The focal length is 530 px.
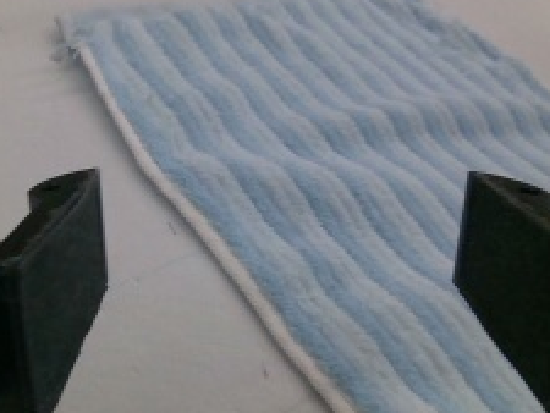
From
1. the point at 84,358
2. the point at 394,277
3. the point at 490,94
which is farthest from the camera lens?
the point at 490,94

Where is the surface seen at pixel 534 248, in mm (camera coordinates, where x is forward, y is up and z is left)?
(86, -6, -40)

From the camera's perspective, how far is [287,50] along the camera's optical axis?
28.5cm

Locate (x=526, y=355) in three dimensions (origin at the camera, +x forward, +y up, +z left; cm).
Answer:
(8.7, -2.3, -3.9)

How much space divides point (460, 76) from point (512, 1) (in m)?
0.167

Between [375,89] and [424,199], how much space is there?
0.259ft

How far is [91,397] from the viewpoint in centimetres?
13.9

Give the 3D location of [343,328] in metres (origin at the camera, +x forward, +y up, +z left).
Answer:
(0.179, -0.040, -0.022)

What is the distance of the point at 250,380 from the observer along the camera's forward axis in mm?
157

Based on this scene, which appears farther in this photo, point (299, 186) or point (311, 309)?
point (299, 186)

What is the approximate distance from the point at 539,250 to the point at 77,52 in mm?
209

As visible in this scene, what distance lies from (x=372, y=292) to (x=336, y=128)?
8.8 cm

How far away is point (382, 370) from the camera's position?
0.173 meters

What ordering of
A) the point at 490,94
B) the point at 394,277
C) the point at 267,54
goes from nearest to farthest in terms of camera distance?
the point at 394,277, the point at 267,54, the point at 490,94

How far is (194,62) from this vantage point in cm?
25.2

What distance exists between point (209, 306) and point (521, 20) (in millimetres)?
365

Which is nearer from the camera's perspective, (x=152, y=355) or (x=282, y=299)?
(x=152, y=355)

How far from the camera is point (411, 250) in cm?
21.3

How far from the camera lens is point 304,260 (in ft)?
0.633

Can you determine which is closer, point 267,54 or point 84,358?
point 84,358

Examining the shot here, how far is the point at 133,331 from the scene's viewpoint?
155 millimetres

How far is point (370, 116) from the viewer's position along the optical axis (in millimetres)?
262

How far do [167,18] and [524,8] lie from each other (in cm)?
31.0
